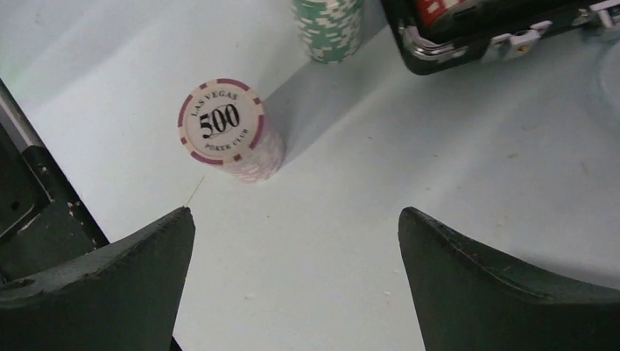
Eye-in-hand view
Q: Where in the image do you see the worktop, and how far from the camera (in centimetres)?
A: [447, 189], 21.7 centimetres
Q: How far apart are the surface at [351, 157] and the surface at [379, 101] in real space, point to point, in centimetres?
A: About 3.7 centimetres.
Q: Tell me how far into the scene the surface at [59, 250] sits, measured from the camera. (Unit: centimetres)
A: About 23.3 centimetres from the camera.
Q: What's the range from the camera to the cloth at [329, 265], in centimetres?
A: I don't see any cloth in this image.
